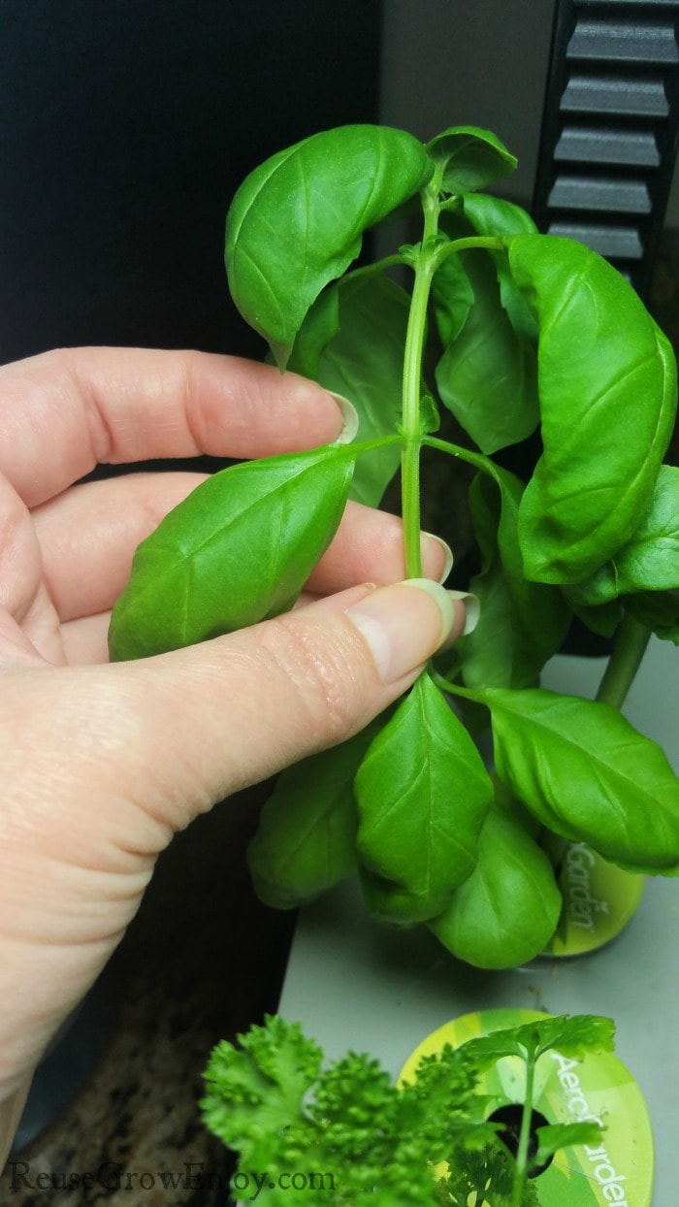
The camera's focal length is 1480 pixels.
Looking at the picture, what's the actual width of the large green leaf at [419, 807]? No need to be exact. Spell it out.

two centimetres

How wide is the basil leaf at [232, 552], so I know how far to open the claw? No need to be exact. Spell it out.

two centimetres

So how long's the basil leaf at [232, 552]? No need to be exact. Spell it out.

five centimetres

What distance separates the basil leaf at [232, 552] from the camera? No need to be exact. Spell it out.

twenty-three centimetres

